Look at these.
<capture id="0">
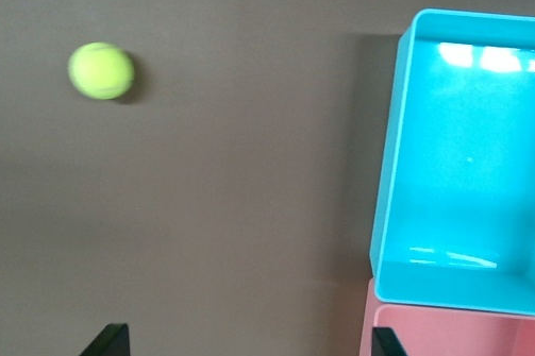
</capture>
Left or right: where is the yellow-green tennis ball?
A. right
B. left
B

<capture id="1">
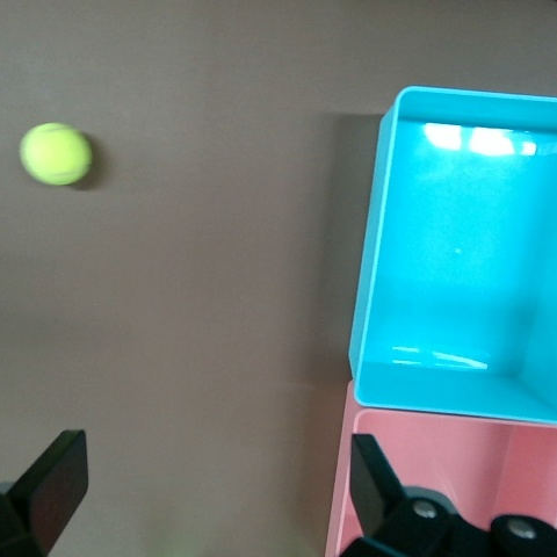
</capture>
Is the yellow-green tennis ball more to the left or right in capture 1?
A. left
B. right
A

